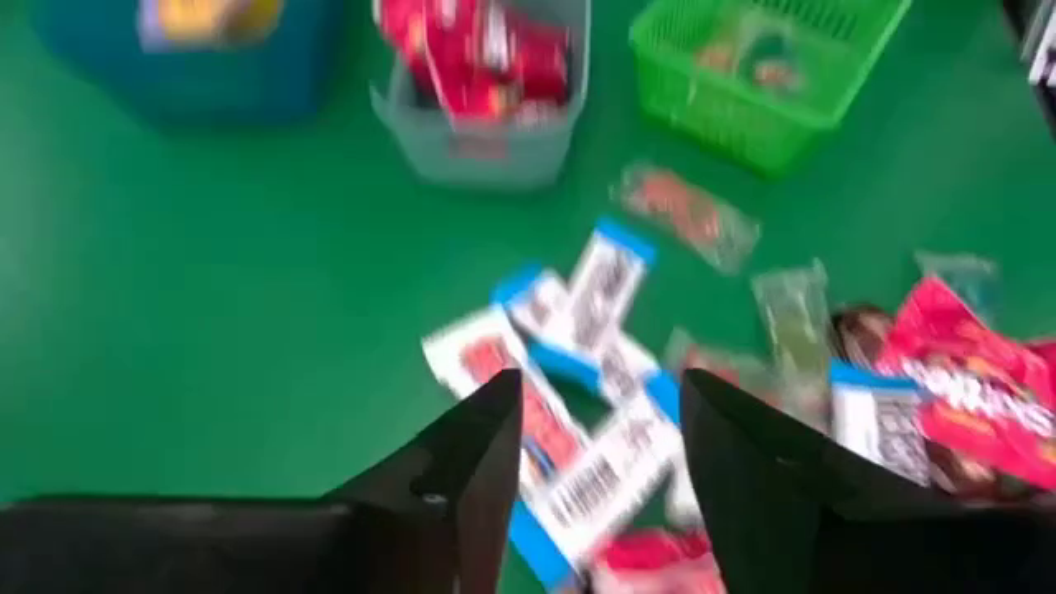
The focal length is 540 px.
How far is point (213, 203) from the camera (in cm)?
29.9
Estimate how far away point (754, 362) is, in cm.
24.6
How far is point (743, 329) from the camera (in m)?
0.260
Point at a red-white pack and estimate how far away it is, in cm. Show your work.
Position in the image: (980, 372)
Edges: (941, 444), (1018, 343)
Apparent size = √((1018 − 941)² + (444 − 343)²) = 127 px
Actual size ≈ 5.4 cm
Depth = focal length × actual size ÷ apparent size = 540 × 5.4 ÷ 127 = 23.0 cm
